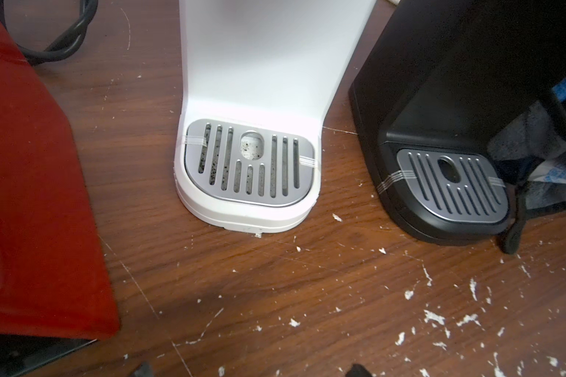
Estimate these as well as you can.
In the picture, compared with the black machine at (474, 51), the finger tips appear lower.
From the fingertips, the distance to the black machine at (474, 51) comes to 23.3 cm.
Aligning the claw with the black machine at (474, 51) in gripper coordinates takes 15.5 cm to the right and 10.8 cm up.
